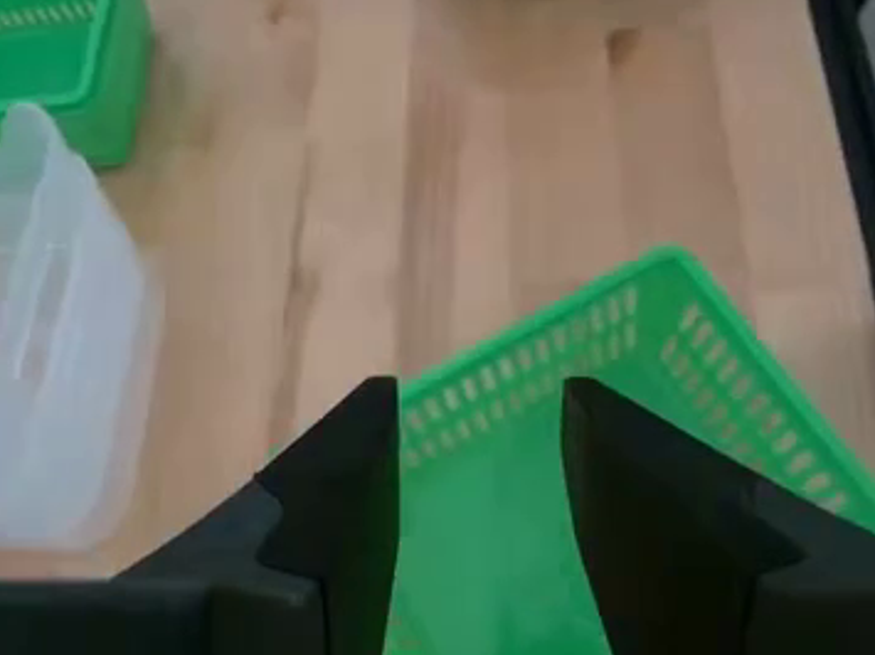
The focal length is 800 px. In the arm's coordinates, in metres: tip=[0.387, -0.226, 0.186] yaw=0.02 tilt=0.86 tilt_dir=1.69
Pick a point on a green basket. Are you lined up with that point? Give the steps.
Green basket: pixel (513, 506)
Where the gripper would land if it went straight down: (499, 597)
Error right in the picture ~ 0.007 m
Error up in the picture ~ 0.032 m
Picture right, in the arm's axes = (cos(yaw), sin(yaw)) = (cos(0.02), sin(0.02)) = (1.000, 0.020)
Picture up, in the arm's axes = (-sin(yaw), cos(yaw)) = (-0.020, 1.000)
Move = error right * picture right + error up * picture up = 0.007 * (1.000, 0.020) + 0.032 * (-0.020, 1.000) = (0.006, 0.032) m
Goal = tip + move = (0.387, -0.226) + (0.006, 0.032) = (0.393, -0.194) m
Length of the move = sqrt(0.006**2 + 0.032**2) = 0.033 m
Lined up (within 0.02 m)? 0.033 >= 0.02, so no
